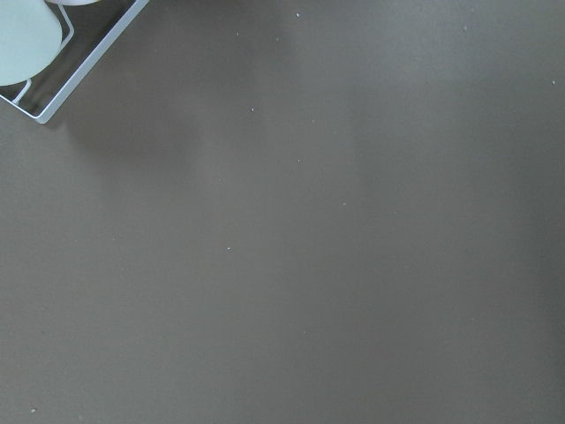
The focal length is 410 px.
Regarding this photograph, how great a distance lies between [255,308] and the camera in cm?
37.3

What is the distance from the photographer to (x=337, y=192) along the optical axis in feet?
1.31

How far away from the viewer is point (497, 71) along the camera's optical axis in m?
0.44

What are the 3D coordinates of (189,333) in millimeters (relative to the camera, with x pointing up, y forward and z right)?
(-105, 362, -82)

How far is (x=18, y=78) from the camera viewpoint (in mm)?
285

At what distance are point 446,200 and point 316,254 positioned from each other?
14.4 cm

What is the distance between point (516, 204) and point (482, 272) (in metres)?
0.08

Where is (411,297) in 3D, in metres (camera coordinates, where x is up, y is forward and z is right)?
(-0.079, 0.394, 0.123)

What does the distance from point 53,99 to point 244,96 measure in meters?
0.17

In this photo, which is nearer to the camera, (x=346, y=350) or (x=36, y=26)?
(x=36, y=26)

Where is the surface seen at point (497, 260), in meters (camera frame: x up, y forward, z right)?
(-0.046, 0.410, 0.214)

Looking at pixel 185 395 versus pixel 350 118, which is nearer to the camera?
pixel 185 395

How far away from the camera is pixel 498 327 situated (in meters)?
0.40

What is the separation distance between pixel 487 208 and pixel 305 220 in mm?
189

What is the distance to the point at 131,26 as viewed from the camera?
1.290 ft

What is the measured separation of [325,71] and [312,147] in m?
0.08

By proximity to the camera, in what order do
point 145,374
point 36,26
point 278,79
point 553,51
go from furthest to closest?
point 553,51, point 278,79, point 145,374, point 36,26

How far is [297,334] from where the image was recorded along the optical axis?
0.37 m

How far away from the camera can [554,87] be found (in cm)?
44.7

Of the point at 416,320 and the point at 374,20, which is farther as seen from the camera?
the point at 374,20

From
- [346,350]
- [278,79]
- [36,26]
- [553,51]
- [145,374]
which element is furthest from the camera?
[553,51]

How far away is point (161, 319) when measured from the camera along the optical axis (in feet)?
1.18

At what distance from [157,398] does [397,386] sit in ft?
0.71
